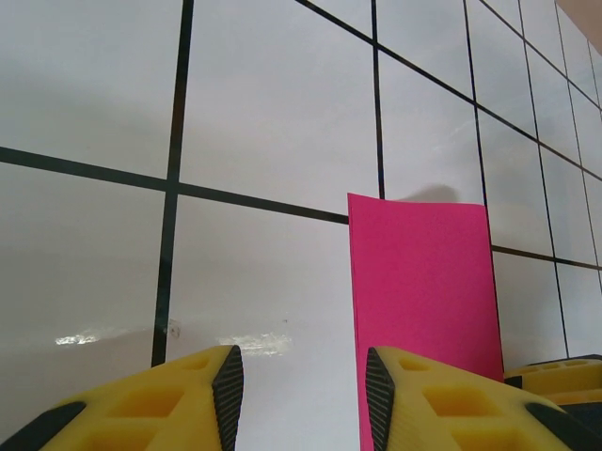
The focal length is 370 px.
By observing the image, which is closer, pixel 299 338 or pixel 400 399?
pixel 400 399

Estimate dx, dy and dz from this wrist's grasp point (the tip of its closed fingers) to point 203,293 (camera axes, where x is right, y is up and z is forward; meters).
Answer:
(-0.032, 0.013, 0.026)

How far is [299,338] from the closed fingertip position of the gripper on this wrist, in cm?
4.6

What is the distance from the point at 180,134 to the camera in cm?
12.4

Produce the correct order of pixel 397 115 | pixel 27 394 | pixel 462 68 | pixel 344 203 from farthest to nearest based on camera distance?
1. pixel 462 68
2. pixel 397 115
3. pixel 344 203
4. pixel 27 394

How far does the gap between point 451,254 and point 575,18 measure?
1.451ft

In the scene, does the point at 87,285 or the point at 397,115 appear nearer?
the point at 87,285

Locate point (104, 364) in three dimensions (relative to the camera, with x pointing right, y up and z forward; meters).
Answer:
(-0.053, -0.037, 0.100)

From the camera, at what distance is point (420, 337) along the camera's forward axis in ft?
0.588

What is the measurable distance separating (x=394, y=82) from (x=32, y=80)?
0.166 metres

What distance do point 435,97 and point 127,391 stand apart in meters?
0.223

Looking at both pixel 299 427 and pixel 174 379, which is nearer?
pixel 174 379

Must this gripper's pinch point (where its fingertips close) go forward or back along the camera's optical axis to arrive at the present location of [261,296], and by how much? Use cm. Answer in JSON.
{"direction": "forward", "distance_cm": 3.9}

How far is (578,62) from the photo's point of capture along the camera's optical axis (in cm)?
42.7

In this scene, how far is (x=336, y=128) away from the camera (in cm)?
16.9

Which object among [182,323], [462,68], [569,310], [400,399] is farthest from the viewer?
[569,310]

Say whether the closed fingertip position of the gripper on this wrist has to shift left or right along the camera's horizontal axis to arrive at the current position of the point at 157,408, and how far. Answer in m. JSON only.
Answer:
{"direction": "left", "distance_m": 0.030}

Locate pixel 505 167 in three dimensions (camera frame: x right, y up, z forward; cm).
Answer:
(14.9, 4.3, 26.7)

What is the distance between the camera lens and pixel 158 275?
4.43 inches

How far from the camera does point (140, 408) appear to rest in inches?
2.83

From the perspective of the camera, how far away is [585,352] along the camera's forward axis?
29.8 cm

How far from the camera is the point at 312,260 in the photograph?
14.8 centimetres

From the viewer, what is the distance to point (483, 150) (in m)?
0.251

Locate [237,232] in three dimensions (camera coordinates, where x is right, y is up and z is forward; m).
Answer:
(-0.022, -0.002, 0.131)

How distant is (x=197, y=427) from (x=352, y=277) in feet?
0.352

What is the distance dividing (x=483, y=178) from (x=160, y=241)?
0.212 metres

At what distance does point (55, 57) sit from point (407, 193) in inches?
6.15
